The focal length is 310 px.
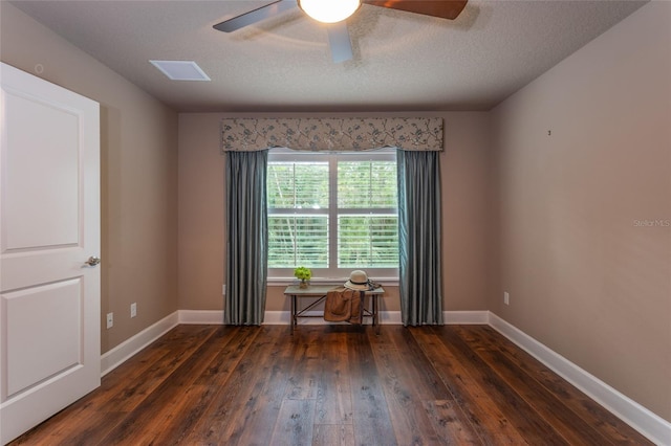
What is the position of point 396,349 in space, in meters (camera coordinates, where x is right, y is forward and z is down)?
(0.59, 2.98, 1.21)

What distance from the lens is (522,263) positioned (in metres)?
3.05

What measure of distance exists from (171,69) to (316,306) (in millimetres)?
2761

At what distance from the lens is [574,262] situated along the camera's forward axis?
240cm

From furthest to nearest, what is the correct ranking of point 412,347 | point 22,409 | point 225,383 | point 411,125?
point 411,125 > point 412,347 > point 225,383 > point 22,409

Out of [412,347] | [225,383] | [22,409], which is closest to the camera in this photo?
[22,409]

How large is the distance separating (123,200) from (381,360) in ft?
8.87

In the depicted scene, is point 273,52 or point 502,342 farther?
point 502,342

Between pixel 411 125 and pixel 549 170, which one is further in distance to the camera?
pixel 411 125

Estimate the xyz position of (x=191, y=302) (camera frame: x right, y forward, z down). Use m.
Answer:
(-1.72, 3.71, 0.95)

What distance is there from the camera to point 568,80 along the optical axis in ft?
7.98

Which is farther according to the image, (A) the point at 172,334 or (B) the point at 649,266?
(A) the point at 172,334

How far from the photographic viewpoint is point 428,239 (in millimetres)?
3627

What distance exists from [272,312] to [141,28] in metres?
2.91

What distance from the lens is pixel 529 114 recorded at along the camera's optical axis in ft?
9.56

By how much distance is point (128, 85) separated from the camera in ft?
9.31

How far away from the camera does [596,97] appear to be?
2189mm

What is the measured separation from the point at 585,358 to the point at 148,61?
4.04 m

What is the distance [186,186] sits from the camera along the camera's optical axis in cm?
372

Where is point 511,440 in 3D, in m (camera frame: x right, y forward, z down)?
(0.99, 1.76, 1.23)

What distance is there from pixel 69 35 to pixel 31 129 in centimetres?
80

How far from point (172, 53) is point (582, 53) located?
3071 millimetres

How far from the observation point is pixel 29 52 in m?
1.97
